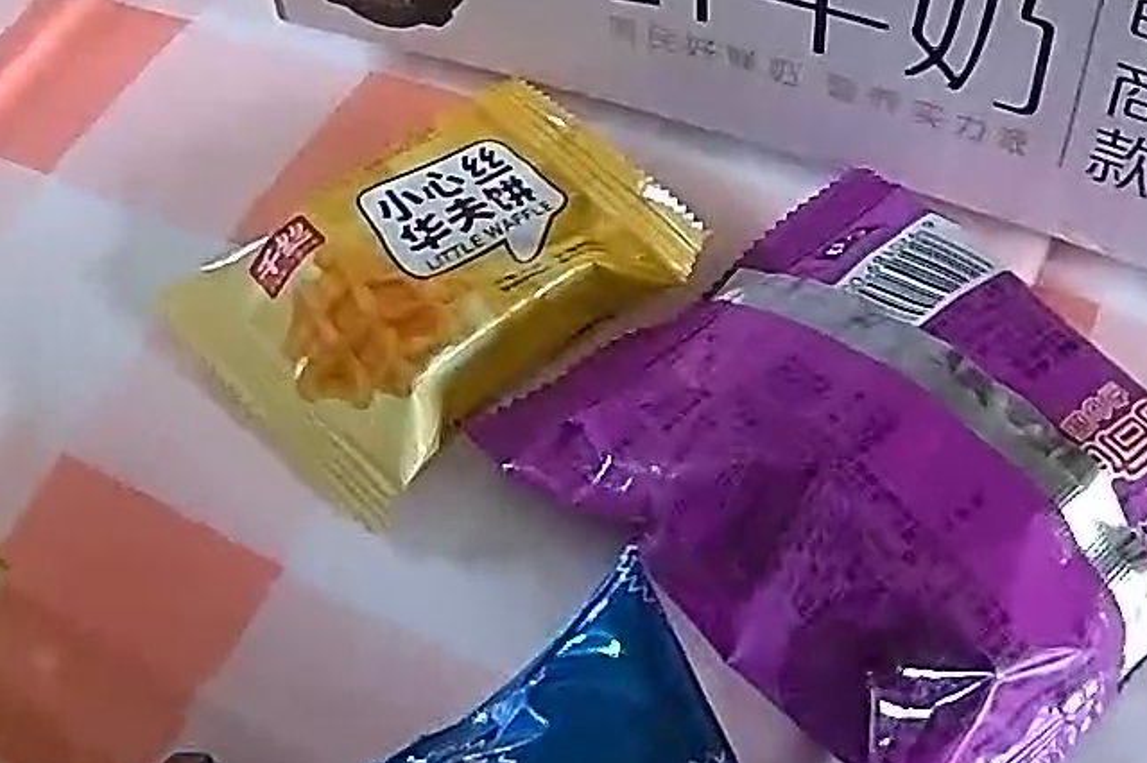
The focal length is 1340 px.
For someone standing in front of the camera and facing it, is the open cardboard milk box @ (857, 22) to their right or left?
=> left
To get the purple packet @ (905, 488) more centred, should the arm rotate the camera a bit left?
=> no
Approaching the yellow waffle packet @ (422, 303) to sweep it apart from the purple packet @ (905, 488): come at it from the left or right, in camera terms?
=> right
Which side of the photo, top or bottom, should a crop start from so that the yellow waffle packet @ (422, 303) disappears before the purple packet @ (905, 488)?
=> top
